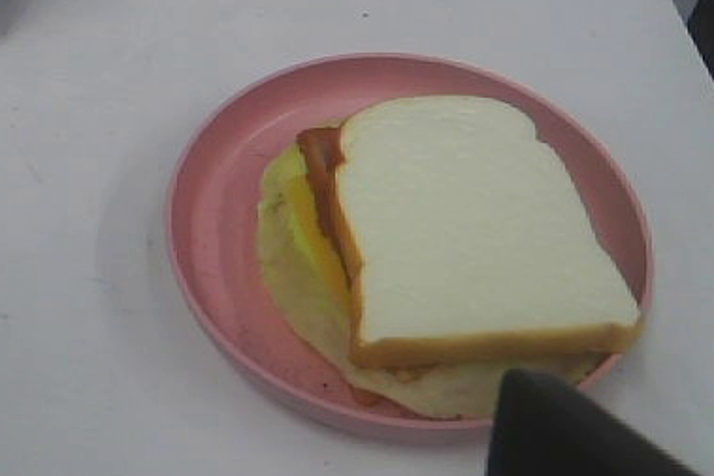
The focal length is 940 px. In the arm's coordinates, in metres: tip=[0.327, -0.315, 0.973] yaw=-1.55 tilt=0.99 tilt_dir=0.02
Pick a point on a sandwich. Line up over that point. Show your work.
Sandwich: at (464, 236)
Spot straight below the gripper: below the image
Error right in the image ≈ 0.105 m
Error up in the image ≈ 0.164 m
Image right, in the arm's axes = (cos(yaw), sin(yaw)) = (cos(-1.55), sin(-1.55)) = (0.021, -1.000)
Image up, in the arm's axes = (-sin(yaw), cos(yaw)) = (1.000, 0.021)
Move = error right · image right + error up · image up = 0.105 · (0.021, -1.000) + 0.164 · (1.000, 0.021) = (0.166, -0.102) m
New position = tip + move = (0.327, -0.315) + (0.166, -0.102) = (0.493, -0.417) m
Distance to move = √(0.166² + (-0.102)²) = 0.195 m
Already lined up (within 0.02 m)? 0.195 ≥ 0.02, so no
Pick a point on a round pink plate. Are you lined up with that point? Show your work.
Round pink plate: at (219, 215)
Spot straight below the gripper: below the image
Error right in the image ≈ 0.008 m
Error up in the image ≈ 0.207 m
Image right, in the arm's axes = (cos(yaw), sin(yaw)) = (cos(-1.55), sin(-1.55)) = (0.021, -1.000)
Image up, in the arm's axes = (-sin(yaw), cos(yaw)) = (1.000, 0.021)
Move = error right · image right + error up · image up = 0.008 · (0.021, -1.000) + 0.207 · (1.000, 0.021) = (0.207, -0.004) m
New position = tip + move = (0.327, -0.315) + (0.207, -0.004) = (0.534, -0.319) m
Distance to move = √(0.207² + (-0.004)²) = 0.207 m
Lined up (within 0.02 m)? 0.207 ≥ 0.02, so no
